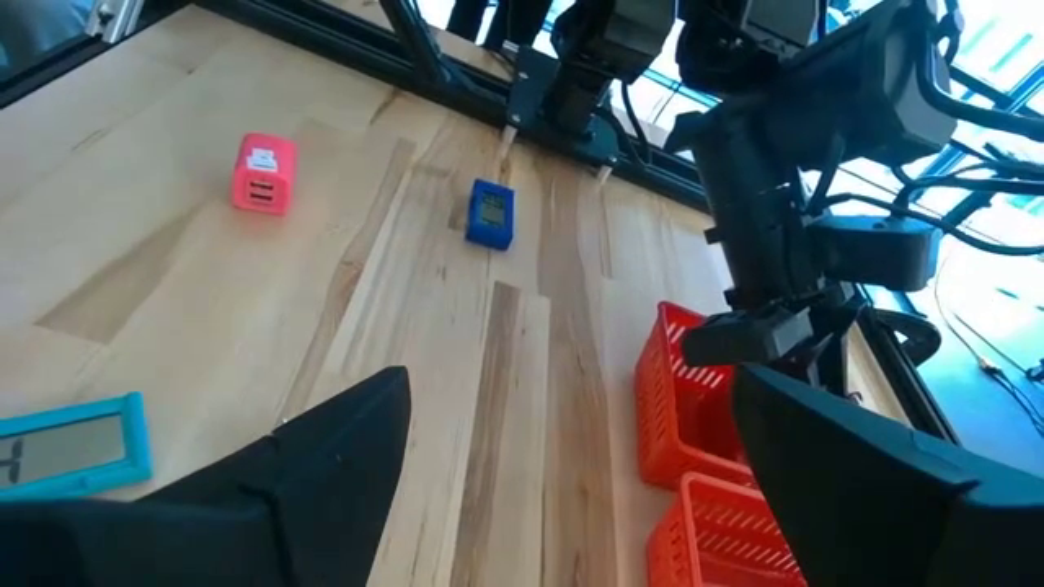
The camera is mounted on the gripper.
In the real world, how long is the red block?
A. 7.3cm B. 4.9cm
B
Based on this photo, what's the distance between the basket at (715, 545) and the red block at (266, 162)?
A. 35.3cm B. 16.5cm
A
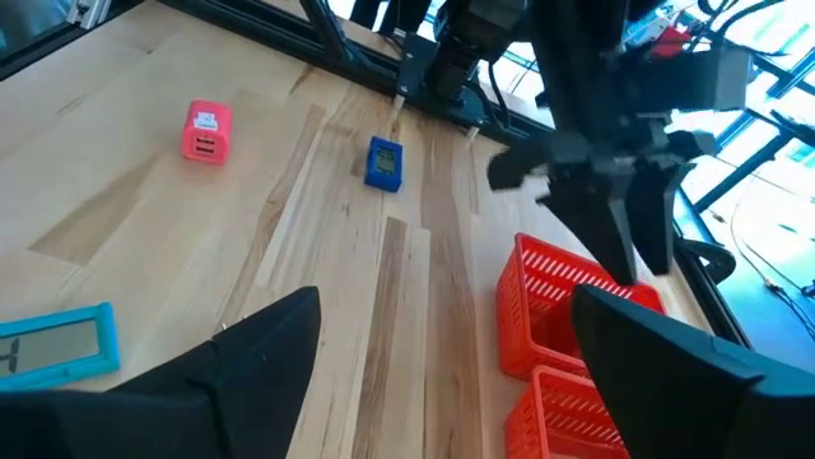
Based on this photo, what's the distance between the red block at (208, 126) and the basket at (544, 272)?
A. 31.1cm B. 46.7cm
A
